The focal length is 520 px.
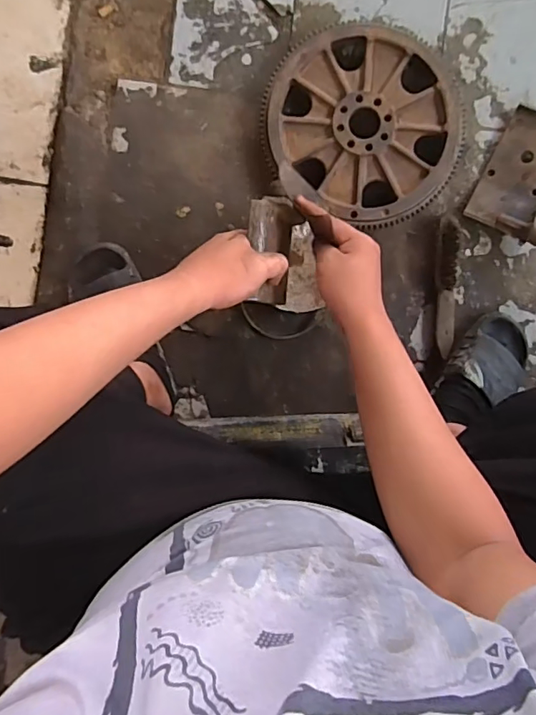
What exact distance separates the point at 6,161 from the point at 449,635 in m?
0.92

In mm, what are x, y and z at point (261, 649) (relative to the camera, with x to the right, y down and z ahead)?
(-3, 160, 287)

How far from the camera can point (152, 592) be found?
31.2 cm

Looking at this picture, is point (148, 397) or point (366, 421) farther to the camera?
point (148, 397)

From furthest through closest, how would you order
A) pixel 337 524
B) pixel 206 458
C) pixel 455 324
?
pixel 455 324 → pixel 206 458 → pixel 337 524

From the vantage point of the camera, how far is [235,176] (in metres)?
0.84

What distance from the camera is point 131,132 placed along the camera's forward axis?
0.84m

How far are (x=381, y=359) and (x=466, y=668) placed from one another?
29.1 cm

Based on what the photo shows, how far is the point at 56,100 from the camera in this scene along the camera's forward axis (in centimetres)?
85.0

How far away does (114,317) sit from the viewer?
16.61 inches

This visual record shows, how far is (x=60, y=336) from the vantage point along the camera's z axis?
392 millimetres

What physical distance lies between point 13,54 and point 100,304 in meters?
0.67

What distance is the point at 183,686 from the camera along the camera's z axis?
0.24 meters

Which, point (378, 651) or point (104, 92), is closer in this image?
point (378, 651)

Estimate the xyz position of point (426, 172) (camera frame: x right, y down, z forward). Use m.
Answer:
(0.249, -0.290, 0.791)

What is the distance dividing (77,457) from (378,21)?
0.78 m

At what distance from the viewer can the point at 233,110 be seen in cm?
82.7

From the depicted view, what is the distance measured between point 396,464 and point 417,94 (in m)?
0.60

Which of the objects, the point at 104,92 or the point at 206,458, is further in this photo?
the point at 104,92

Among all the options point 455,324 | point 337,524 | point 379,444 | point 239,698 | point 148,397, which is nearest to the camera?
point 239,698

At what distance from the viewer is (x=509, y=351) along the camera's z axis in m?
0.79

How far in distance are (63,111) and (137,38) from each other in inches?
6.62

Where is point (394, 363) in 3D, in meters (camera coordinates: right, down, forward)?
(0.125, 0.005, 0.503)
